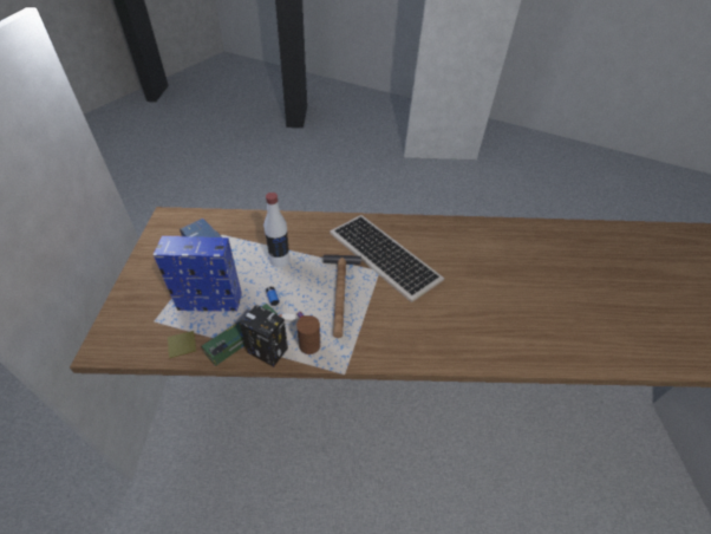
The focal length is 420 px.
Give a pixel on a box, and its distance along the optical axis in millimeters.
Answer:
(200, 273), 978 millimeters

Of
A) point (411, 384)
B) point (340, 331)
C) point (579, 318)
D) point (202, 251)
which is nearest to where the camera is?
point (202, 251)

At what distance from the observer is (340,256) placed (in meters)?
1.20

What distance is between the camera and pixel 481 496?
149.3 centimetres

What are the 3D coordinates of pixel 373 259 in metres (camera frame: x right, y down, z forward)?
(0.053, -0.022, 1.215)

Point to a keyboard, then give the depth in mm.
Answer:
(387, 258), 1220 mm

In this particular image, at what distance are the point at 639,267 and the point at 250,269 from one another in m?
1.16

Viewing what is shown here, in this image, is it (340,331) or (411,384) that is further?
(411,384)

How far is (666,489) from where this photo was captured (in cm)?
153.6

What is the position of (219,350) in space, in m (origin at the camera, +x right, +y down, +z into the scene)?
(-0.315, 0.192, 0.955)

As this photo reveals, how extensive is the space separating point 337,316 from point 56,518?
49.22 inches

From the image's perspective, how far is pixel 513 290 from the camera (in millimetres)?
1174

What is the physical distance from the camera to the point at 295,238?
4.237 feet

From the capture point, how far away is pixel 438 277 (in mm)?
1175

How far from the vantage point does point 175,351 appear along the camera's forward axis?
99.0 centimetres

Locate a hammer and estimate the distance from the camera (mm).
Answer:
(340,287), 1121 mm

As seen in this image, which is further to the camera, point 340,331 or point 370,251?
point 370,251

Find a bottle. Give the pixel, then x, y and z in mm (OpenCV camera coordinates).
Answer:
[275, 233], at (-213, -89, 1107)

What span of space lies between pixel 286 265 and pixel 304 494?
0.86 metres

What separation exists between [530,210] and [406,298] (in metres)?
1.89

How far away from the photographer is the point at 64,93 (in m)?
1.08
